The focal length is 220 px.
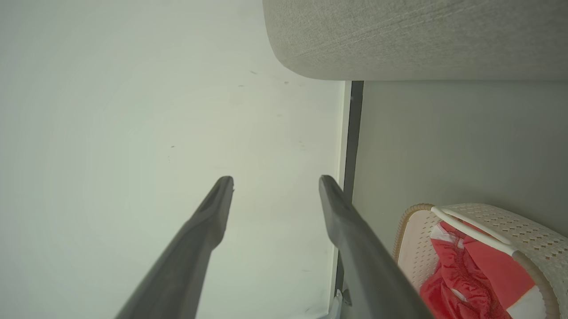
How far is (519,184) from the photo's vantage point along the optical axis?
32.8 cm

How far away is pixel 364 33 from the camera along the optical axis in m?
0.179

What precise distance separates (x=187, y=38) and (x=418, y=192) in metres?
0.683

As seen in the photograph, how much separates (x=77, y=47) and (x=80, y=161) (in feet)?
0.927

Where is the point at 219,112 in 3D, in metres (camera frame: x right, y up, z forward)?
(-0.179, 0.179, 0.601)

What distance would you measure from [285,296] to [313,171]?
2.138 feet

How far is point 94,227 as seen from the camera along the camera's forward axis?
0.640m

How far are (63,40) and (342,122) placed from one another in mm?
739

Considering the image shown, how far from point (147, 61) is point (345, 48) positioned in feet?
1.670

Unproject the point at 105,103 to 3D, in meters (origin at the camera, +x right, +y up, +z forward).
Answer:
(-0.444, 0.183, 0.521)

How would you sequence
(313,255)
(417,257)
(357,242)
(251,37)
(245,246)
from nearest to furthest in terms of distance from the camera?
(357,242) → (417,257) → (251,37) → (245,246) → (313,255)

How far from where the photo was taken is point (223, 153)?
0.652 m

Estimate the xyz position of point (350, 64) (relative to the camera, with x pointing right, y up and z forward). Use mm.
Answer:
(78, 132, 249)

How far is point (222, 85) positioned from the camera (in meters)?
0.573

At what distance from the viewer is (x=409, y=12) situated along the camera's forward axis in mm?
134

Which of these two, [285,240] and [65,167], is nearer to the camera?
[65,167]

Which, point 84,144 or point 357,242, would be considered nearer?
point 357,242

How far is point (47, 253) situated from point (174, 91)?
653mm

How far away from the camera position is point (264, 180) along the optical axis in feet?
2.385

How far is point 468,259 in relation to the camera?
0.386 meters

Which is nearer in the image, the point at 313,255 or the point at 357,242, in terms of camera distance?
the point at 357,242

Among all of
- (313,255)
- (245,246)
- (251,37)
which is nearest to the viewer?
(251,37)

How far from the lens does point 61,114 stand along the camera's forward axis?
19.82 inches
